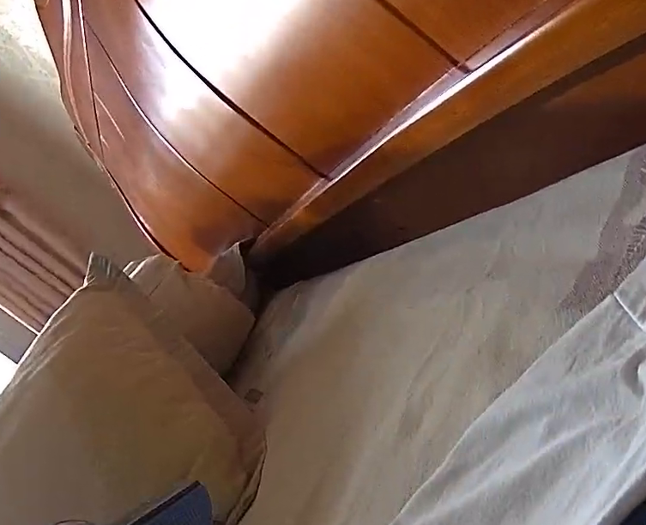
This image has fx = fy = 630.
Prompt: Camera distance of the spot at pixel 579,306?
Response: Maybe 21.9 centimetres.

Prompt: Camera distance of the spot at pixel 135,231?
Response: Maybe 249.7 centimetres.

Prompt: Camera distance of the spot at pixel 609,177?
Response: Maybe 26.0 centimetres.

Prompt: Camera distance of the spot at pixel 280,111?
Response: Maybe 50.6 centimetres.

